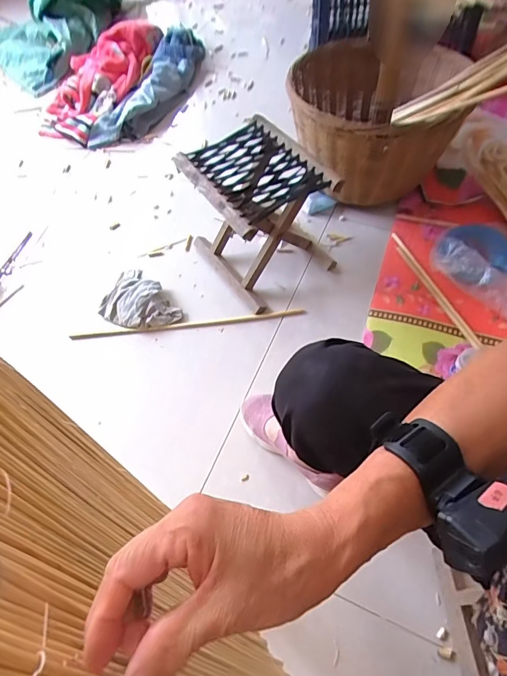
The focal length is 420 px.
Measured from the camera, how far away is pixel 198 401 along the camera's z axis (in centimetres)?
86.5

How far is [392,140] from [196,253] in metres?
0.494

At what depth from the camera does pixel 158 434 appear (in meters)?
0.823

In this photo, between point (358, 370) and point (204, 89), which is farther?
point (204, 89)

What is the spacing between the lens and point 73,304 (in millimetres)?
980

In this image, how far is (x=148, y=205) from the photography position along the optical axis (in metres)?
1.131

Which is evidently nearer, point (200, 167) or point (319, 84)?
point (200, 167)

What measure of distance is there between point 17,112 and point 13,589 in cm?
154.9

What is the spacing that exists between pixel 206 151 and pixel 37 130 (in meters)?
0.778

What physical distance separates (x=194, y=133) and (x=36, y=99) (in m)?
0.536

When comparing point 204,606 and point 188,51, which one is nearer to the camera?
point 204,606

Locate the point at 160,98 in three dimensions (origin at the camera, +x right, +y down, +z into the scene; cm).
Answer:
(-27.9, -72.1, 126.8)

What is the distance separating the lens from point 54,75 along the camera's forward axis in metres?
1.365

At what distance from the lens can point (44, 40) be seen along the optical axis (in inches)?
55.63

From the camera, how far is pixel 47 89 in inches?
53.87

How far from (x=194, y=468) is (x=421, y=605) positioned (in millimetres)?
433

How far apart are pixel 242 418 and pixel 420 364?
361mm

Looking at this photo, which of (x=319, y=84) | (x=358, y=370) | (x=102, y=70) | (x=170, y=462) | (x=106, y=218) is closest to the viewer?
(x=358, y=370)

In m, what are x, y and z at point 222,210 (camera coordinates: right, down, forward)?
(-0.056, -0.229, 0.758)

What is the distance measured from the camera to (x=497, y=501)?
240 mm

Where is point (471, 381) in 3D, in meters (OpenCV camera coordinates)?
(0.154, 0.031, 0.296)

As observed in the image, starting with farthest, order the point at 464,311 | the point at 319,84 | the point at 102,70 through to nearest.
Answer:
the point at 102,70
the point at 319,84
the point at 464,311

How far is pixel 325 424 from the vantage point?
345 mm
